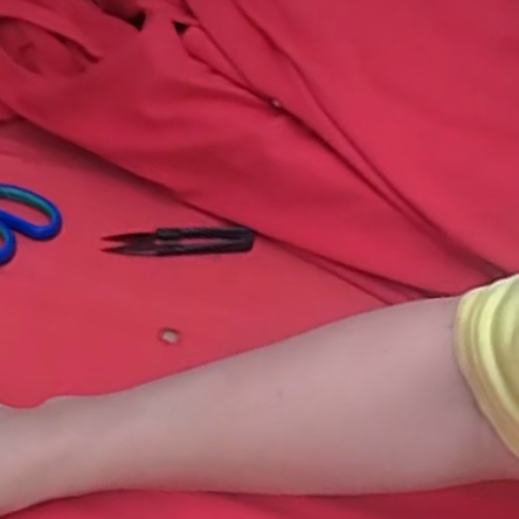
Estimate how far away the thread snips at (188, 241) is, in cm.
54.4
